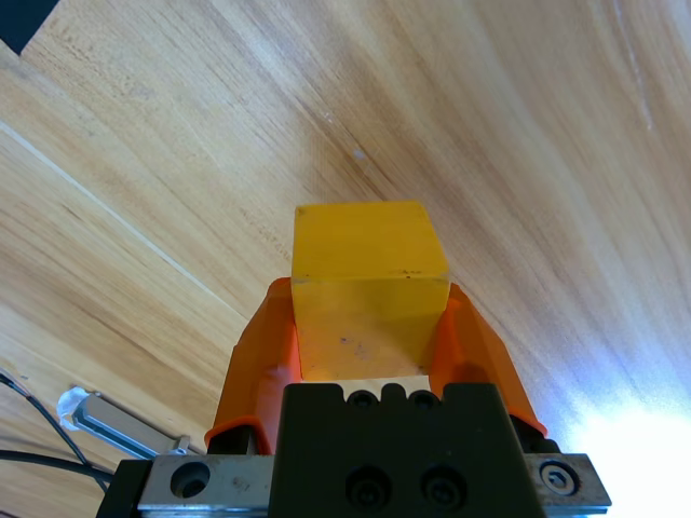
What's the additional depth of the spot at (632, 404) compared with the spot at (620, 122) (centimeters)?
9.7 centimeters.
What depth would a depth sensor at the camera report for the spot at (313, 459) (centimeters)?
6.8 centimeters.
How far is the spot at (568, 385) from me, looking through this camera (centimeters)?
24.9 centimeters.
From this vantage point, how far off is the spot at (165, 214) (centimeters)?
18.6 centimeters.
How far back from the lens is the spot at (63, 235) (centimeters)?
19.2 centimeters.
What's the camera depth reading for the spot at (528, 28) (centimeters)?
14.4 centimeters.
